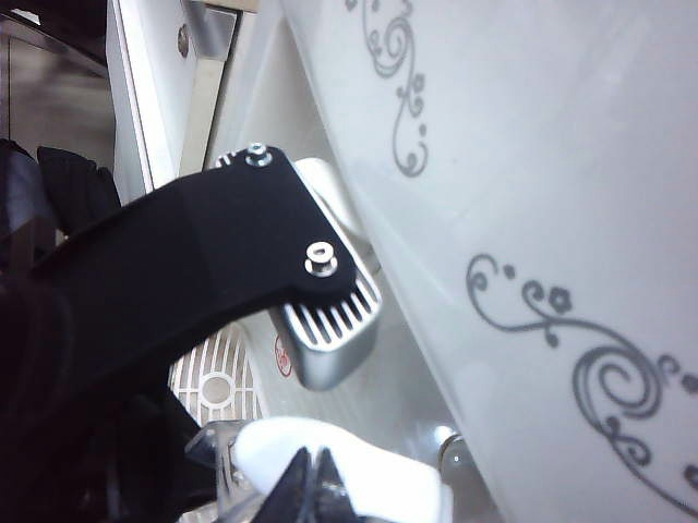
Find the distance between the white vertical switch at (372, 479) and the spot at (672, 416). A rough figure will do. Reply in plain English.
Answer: 55 mm or so.
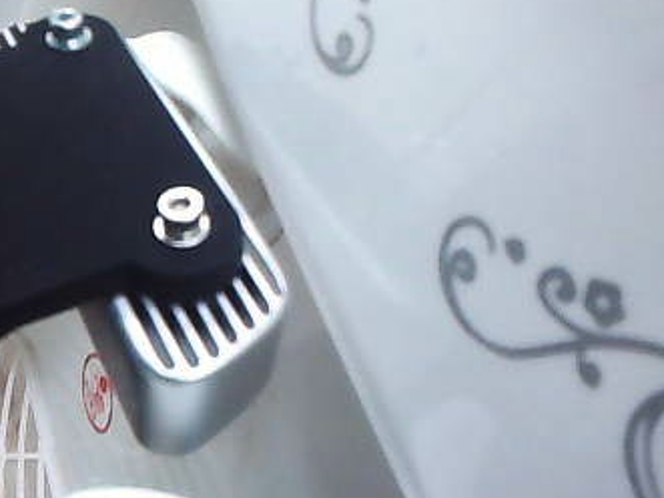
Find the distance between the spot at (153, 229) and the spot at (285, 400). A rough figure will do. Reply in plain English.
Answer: 108 mm or so.
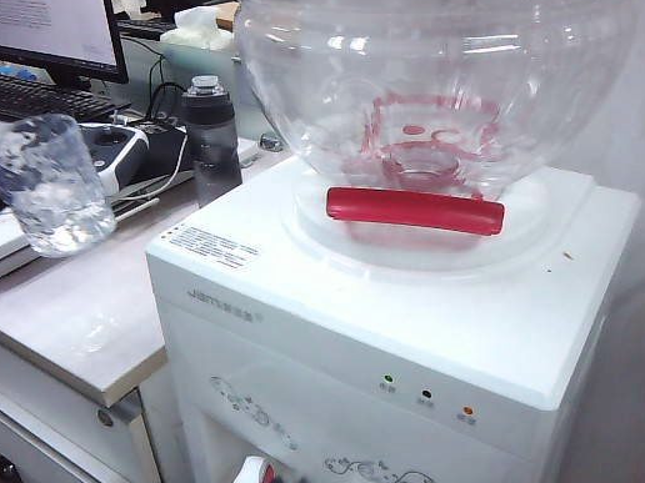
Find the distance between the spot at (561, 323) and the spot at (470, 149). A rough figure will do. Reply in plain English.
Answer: 116 mm or so.
